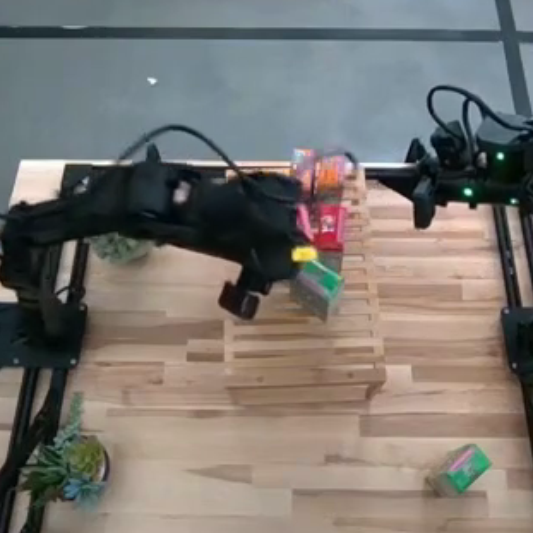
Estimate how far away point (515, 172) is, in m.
0.685
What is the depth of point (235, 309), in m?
0.667
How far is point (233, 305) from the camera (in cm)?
67.0
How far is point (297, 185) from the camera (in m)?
0.649
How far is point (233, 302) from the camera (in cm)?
67.1
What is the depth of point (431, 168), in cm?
79.1
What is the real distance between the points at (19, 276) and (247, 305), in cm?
27.8
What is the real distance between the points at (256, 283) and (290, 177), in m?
0.136
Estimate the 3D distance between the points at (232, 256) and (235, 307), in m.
0.077
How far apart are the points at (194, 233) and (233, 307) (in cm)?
15.5
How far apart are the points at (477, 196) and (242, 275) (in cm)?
33.8
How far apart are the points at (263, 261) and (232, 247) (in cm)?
3.8
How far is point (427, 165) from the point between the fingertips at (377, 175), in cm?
7.5
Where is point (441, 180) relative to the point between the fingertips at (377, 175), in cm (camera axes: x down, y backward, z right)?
1.7, 6.8, 7.6
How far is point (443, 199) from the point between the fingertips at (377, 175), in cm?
10.6
